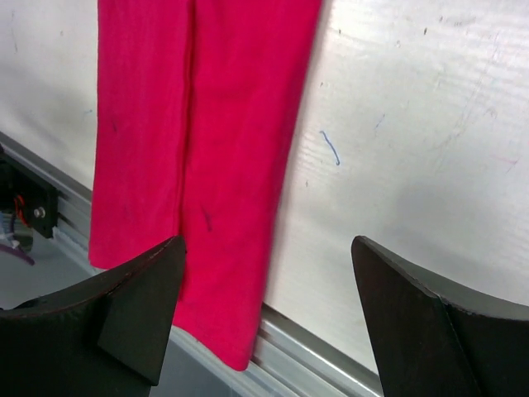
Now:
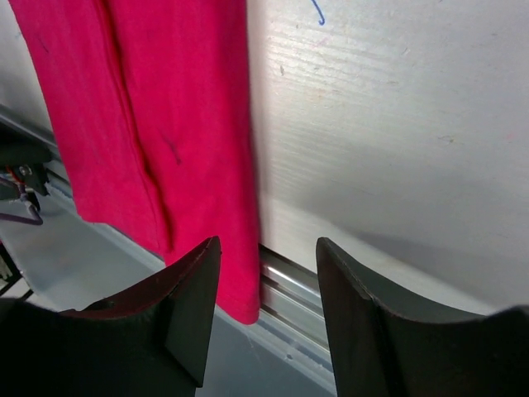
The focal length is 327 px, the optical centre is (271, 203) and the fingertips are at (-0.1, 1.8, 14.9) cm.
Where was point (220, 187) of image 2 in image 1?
[242, 253]
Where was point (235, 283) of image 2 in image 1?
[236, 332]
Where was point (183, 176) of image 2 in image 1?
[210, 241]
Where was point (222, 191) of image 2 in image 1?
[244, 256]
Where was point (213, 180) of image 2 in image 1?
[237, 248]
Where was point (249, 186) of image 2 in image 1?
[265, 256]
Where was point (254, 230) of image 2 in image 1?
[261, 289]
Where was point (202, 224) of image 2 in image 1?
[215, 280]
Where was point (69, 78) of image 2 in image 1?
[127, 153]
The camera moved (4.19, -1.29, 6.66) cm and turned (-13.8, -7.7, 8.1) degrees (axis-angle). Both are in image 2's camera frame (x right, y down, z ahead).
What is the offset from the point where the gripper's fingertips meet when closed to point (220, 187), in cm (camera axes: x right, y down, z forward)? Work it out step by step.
Same point in image 1: (242, 253)
Lens distortion: small
With the camera's turn undone = (242, 253) rotated by (13.8, 7.7, -8.1) degrees = (288, 174)
Parallax in x = 288 - 220 = 68 px
Pixels from centre = 288 - 271 = 17 px
Depth = (focal length × move right - pixels from centre × move ahead) / parallax = (327 × 4.19 - 17 × 6.66) / 68 = (1370.13 - 113.22) / 68 = 1256.91 / 68 = 18.5 cm
Right of the camera = (x - centre x) × depth / focal length = (220 - 271) × 18.5 / 327 = -2.9 cm
Down from the camera = (y - centre y) × depth / focal length = (187 - 203) × 18.5 / 327 = -0.9 cm
Offset = (right, down, depth) - fingertips = (-2.9, -0.9, 18.5) - (-0.1, 1.8, 14.9) = (-2.8, -2.7, 3.6) cm
Between the fingers? no
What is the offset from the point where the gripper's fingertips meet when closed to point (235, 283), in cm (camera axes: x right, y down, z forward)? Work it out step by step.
Same point in image 1: (236, 332)
Lens distortion: small
With the camera's turn undone = (236, 332) rotated by (13.8, 7.7, -8.1) degrees = (293, 248)
Parallax in x = 293 - 235 = 58 px
Pixels from centre = 293 - 271 = 22 px
Depth = (focal length × move right - pixels from centre × move ahead) / parallax = (327 × 4.19 - 22 × 6.66) / 58 = (1370.13 - 146.52) / 58 = 1223.61 / 58 = 21.1 cm
Right of the camera = (x - centre x) × depth / focal length = (235 - 271) × 21.1 / 327 = -2.3 cm
Down from the camera = (y - centre y) × depth / focal length = (283 - 203) × 21.1 / 327 = 5.2 cm
Offset = (right, down, depth) - fingertips = (-2.3, 5.2, 21.1) - (-0.1, 1.8, 14.9) = (-2.2, 3.4, 6.2) cm
Between the fingers? no
